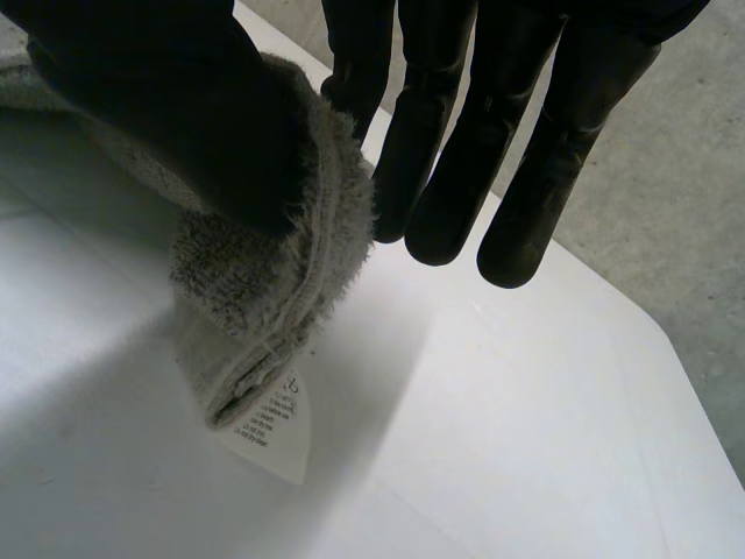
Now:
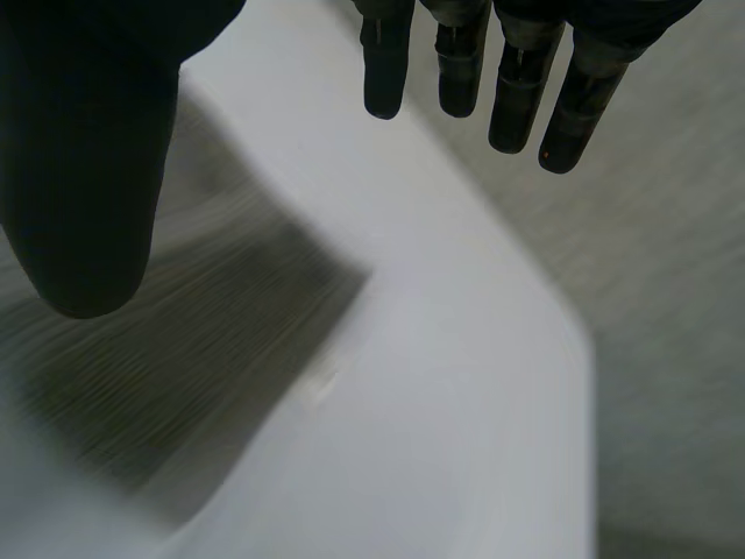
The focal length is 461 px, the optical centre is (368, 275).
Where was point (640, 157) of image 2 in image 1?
[655, 144]
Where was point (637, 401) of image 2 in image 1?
[719, 389]
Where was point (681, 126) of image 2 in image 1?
[687, 105]
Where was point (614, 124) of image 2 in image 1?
[620, 118]
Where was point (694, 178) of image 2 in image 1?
[714, 151]
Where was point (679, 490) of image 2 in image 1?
out of view
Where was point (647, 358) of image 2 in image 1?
[717, 341]
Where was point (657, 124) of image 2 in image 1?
[662, 109]
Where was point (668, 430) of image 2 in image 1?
out of view
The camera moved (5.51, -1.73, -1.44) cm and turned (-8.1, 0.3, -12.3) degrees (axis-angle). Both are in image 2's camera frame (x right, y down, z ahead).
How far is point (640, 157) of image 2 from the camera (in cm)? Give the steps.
Same point in image 1: (655, 144)
Lens distortion: small
Corrected for the turn = (655, 144) rotated by (8.1, -0.3, 12.3) degrees = (693, 139)
Parallax in x = 693 - 640 = 53 px
Pixels from centre = 693 - 368 = 325 px
Depth = (focal length * move right - pixels from centre * move ahead) / parallax = (461 * 5.51 - 325 * (-1.44)) / 53 = (2540.11 - (-468)) / 53 = 3008.11 / 53 = 56.8 cm
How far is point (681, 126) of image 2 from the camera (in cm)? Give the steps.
Same point in image 1: (687, 105)
Lens distortion: small
Corrected for the turn = (687, 105) rotated by (8.1, -0.3, 12.3) degrees = (738, 105)
Parallax in x = 738 - 681 = 57 px
Pixels from centre = 738 - 368 = 370 px
Depth = (focal length * move right - pixels from centre * move ahead) / parallax = (461 * 5.51 - 370 * (-1.44)) / 57 = (2540.11 - (-532.8)) / 57 = 3072.91 / 57 = 53.9 cm
